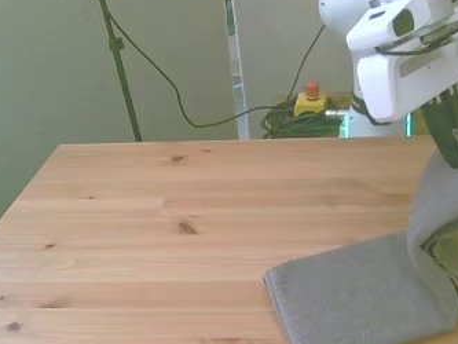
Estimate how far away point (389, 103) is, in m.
0.569
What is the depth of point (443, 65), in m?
0.620
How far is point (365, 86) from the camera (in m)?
0.586
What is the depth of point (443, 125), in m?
0.636
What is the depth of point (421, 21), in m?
0.569
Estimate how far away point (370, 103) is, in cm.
59.0
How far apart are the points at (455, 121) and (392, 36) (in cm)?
15.5
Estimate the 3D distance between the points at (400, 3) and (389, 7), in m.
0.013
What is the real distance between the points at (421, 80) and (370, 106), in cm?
6.5
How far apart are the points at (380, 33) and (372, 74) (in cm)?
4.4
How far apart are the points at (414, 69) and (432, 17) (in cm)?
5.7
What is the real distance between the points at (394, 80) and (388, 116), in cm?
3.9
